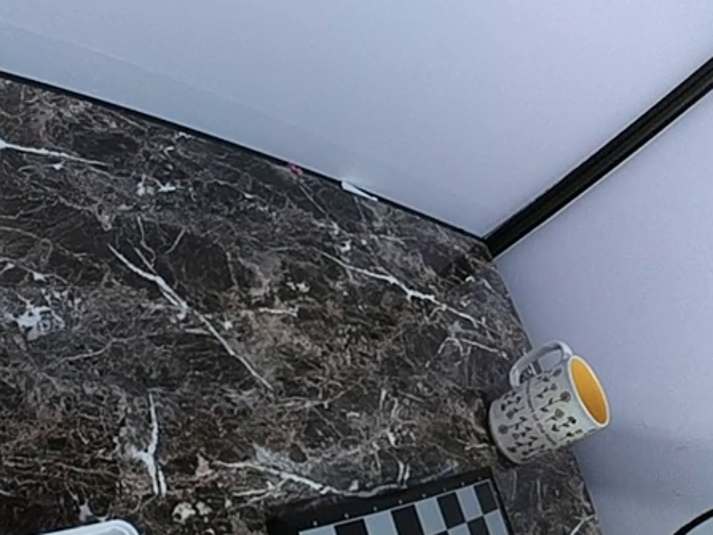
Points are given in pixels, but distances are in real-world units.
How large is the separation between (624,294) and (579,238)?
0.418ft

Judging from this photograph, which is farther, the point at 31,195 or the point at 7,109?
the point at 7,109

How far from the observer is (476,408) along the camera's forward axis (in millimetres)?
612

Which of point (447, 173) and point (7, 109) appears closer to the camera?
point (7, 109)

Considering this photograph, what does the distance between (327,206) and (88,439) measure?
1.328 feet

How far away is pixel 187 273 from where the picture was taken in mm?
432

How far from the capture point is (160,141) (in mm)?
501

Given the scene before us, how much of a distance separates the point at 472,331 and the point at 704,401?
0.37 metres

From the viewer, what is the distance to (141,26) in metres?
0.45

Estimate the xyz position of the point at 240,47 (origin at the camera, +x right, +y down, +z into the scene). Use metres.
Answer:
(-0.113, -0.222, 0.511)

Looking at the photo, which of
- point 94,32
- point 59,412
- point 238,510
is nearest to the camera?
point 59,412

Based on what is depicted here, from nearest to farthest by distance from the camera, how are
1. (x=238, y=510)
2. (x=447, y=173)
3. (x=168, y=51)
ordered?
(x=238, y=510) → (x=168, y=51) → (x=447, y=173)

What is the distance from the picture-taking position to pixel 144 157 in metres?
0.47

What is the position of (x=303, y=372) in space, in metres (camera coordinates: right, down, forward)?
(-0.044, 0.090, 0.460)

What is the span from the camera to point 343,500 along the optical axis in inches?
16.03

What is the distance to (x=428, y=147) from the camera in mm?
725

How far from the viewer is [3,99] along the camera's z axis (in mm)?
389

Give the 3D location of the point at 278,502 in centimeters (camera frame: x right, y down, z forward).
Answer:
(-5.4, 16.9, 36.7)

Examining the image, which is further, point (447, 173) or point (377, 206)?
point (447, 173)

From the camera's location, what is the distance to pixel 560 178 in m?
0.88

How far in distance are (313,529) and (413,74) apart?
19.36 inches

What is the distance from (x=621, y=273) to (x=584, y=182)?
0.16m

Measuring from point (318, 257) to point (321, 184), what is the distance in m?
0.13
